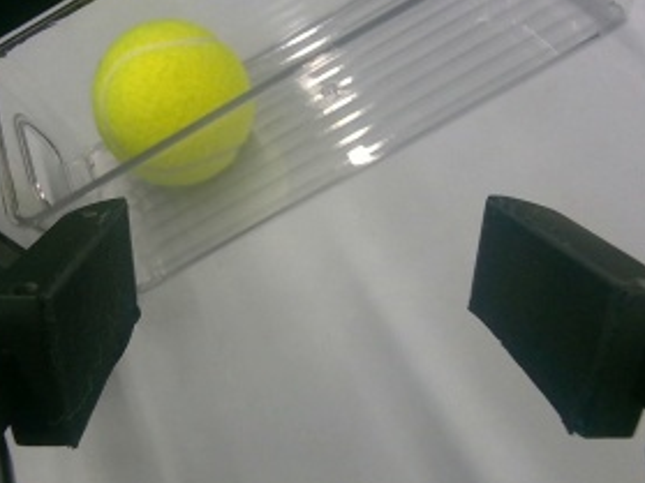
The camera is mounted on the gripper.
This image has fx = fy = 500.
> between pixel <63, 315> and pixel <470, 361> which is further from camera
Pixel <470, 361>.
> which is deeper pixel <588, 285> or pixel <255, 287>
Pixel <255, 287>.
> Which of pixel <336, 33> or pixel <47, 167> is the shorter distance from the camera?
Pixel <47, 167>.
> Estimate, in the real 3D scene, the distance from pixel <470, 361> to pixel <188, 82>.
5.6 inches.
> Give the depth of pixel <188, 82> relative to the camera.
7.2 inches.
> distance from pixel <63, 315> to pixel <47, 167>?
6.3 inches.
